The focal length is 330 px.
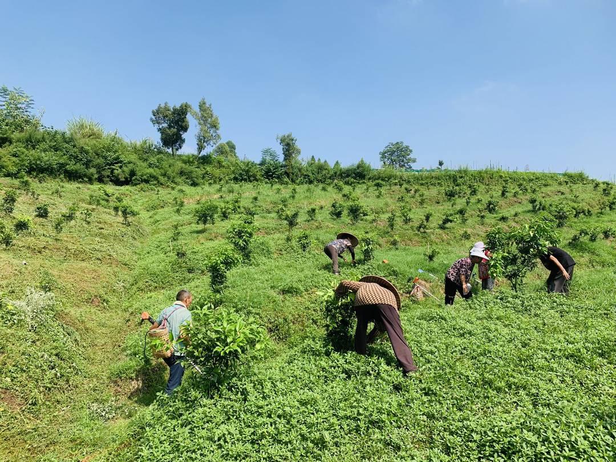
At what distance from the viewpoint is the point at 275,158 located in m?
35.2

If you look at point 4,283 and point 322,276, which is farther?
point 322,276

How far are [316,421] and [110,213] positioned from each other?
55.3ft

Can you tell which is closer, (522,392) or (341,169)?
(522,392)

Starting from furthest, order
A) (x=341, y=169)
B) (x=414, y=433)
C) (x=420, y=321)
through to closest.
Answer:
(x=341, y=169) > (x=420, y=321) > (x=414, y=433)

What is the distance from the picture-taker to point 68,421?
15.9 feet

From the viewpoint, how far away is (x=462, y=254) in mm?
13453

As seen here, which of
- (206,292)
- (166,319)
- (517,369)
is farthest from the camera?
(206,292)

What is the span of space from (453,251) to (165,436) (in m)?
12.7

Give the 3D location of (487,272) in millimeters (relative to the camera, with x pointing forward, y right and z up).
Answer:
(7777, 4196, -978)

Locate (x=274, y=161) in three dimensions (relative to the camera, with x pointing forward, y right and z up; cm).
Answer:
(3341, -340, 700)

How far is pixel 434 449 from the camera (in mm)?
3189

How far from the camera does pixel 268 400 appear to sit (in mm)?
4020

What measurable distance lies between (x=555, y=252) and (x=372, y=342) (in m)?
5.49

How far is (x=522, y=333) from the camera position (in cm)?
531

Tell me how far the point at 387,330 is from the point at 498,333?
2.04 metres

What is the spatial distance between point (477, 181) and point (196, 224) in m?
22.6

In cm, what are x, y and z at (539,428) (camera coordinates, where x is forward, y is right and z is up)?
(315, 218, -186)

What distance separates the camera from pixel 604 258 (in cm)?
1232

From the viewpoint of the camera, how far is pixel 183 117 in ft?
119

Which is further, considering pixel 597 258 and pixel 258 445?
pixel 597 258

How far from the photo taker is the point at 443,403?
12.6 feet

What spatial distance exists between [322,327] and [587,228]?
14648 millimetres
